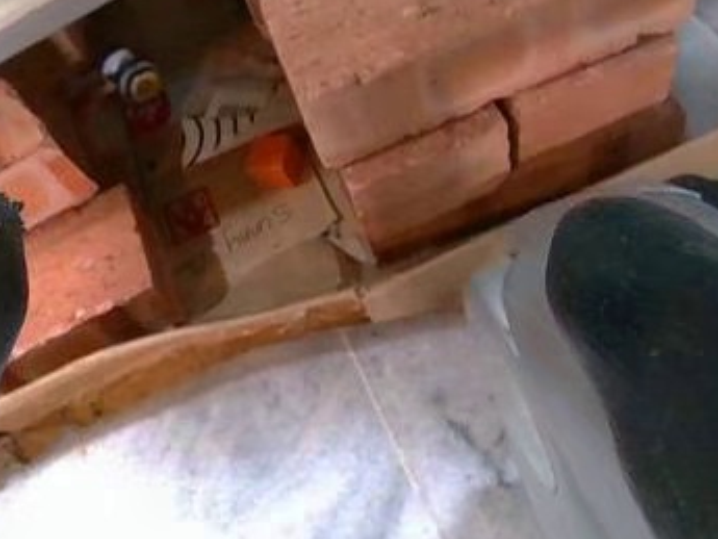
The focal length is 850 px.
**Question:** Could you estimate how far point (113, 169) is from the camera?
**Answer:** 65.5 centimetres

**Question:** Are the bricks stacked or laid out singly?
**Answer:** The bricks are stacked on top of each other.

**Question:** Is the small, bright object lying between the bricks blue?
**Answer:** No, it's orange.

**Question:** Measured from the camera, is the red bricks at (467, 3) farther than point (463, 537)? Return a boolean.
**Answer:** False

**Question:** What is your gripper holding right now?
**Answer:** Nothing that can be seen.

